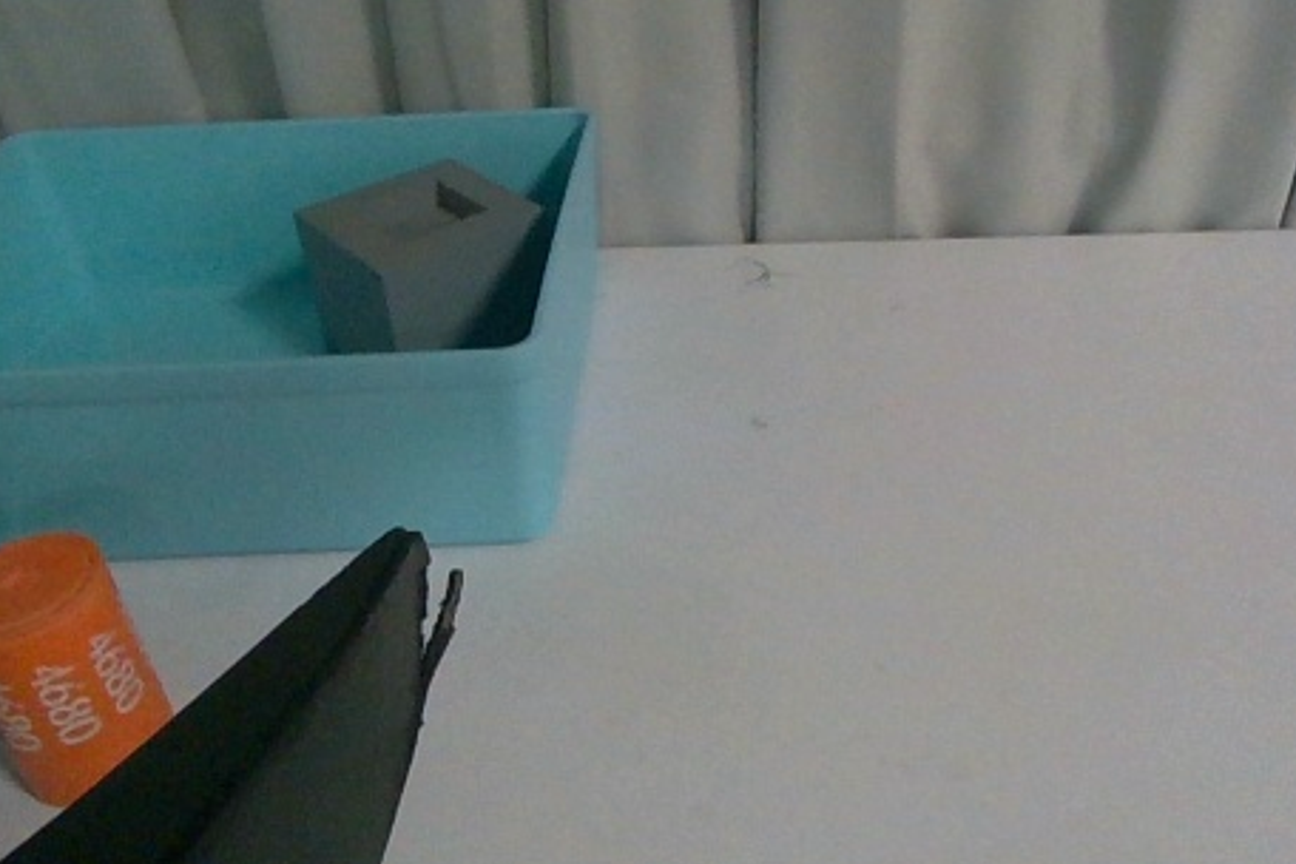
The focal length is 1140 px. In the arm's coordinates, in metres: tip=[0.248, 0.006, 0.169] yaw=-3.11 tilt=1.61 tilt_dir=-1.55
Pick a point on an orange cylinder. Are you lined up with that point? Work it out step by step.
Orange cylinder: at (29, 618)
Going straight down, the gripper lands: below the picture
Offset right in the picture: about -0.238 m
Offset up in the picture: about 0.186 m
Picture right, in the arm's axes = (cos(yaw), sin(yaw)) = (cos(-3.11), sin(-3.11)) = (-1.000, -0.032)
Picture up, in the arm's axes = (-sin(yaw), cos(yaw)) = (0.032, -1.000)
Move = offset right * picture right + offset up * picture up = -0.238 * (-1.000, -0.032) + 0.186 * (0.032, -1.000) = (0.244, -0.178) m
Target = tip + move = (0.248, 0.006) + (0.244, -0.178) = (0.492, -0.172) m
Distance to move = sqrt(0.244^2 + (-0.178)^2) = 0.302 m
Lined up (within 0.02 m)? 0.302 >= 0.02, so no
